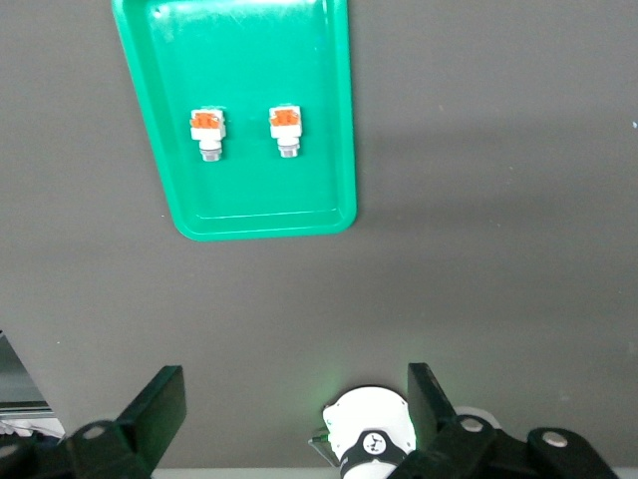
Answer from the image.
How far forward until the jaws are level with the green tray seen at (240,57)? A rough figure will do. Use a full sentence.
Along where the gripper points, the separation between its tips and the green tray is 34 centimetres.
Homework: in the wrist camera image, how far above or below the gripper axis is the green tray? A rough figure will do. Use a full sentence.
Aligning the fingers with the green tray, as seen in the wrist camera, takes a vertical move of 27 centimetres up.
What's the left-right separation from the fingertips to the green tray? A rough figure will do. Use a full sentence.
The arm's lateral step to align the jaws with the green tray is 9 centimetres left.
